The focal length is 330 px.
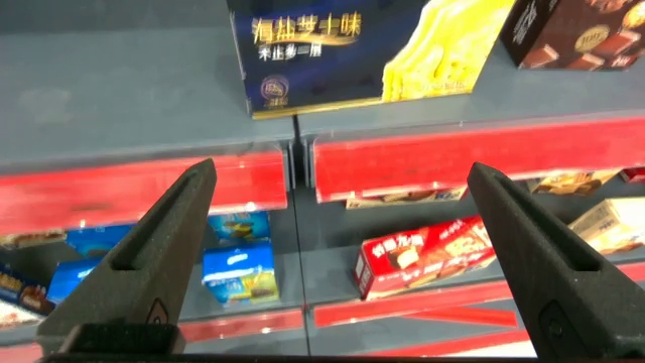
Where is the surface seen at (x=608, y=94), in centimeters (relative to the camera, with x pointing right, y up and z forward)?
(21.7, 6.6, 24.7)

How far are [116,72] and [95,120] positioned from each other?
0.050 metres

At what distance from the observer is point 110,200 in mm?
216

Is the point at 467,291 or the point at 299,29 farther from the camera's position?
the point at 467,291

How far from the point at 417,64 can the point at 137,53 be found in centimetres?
21.8

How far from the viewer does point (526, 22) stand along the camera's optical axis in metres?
0.247

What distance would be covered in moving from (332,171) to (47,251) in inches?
22.77

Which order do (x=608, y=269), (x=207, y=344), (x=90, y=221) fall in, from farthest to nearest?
(x=207, y=344) → (x=90, y=221) → (x=608, y=269)

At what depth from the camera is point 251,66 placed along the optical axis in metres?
0.195

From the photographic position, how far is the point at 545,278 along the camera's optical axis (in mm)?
82

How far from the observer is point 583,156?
249mm

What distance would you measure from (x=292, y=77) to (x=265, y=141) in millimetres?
45

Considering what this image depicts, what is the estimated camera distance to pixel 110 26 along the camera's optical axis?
0.281 meters

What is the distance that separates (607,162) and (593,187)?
460mm

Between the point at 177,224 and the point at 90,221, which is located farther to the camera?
the point at 90,221

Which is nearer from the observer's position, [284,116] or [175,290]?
[175,290]

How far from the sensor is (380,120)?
229 millimetres

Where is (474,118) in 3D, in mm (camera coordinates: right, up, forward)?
(108, 44, 231)

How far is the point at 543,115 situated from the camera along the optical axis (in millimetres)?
234

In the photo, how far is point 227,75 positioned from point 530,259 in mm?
232

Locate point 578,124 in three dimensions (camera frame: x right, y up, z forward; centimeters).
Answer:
(18.7, 4.1, 23.7)

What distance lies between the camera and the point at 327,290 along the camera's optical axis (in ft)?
1.845

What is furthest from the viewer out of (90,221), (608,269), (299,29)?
(90,221)
